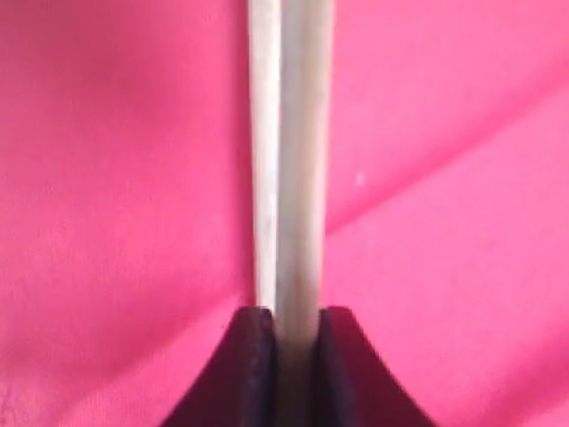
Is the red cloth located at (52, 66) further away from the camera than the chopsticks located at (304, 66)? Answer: yes
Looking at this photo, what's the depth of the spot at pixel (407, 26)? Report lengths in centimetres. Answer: about 14.2 cm
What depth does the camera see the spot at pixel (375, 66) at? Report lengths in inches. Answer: about 5.7 in
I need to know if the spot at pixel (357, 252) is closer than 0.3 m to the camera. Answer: yes
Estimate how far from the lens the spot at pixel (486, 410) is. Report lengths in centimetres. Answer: about 16.0 cm
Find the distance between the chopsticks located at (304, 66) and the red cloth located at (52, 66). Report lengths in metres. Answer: about 0.081 m
